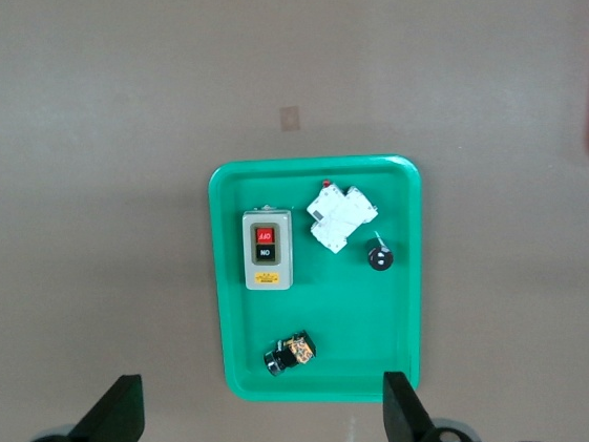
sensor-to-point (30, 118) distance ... 0.553m.
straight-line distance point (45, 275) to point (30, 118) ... 0.226m.
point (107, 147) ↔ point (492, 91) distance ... 0.502m.
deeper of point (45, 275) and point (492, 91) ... Point (45, 275).
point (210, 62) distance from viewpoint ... 0.520m.
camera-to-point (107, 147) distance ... 0.551m.
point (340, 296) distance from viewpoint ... 0.557m.
